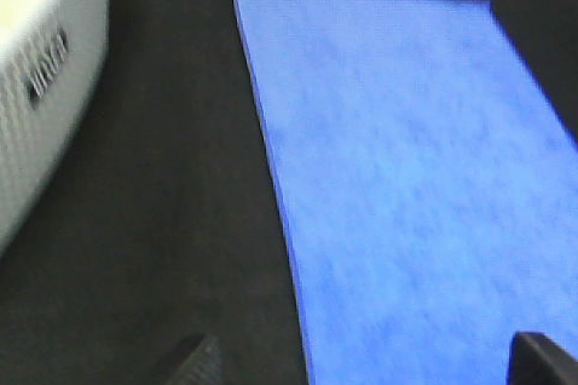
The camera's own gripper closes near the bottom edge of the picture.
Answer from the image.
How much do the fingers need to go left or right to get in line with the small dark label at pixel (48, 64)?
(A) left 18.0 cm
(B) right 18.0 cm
A
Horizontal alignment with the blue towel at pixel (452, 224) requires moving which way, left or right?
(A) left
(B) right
B
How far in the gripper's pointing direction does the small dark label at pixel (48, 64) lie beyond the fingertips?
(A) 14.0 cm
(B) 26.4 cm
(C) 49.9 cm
B
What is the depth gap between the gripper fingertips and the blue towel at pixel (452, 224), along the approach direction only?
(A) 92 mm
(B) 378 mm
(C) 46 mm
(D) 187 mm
B
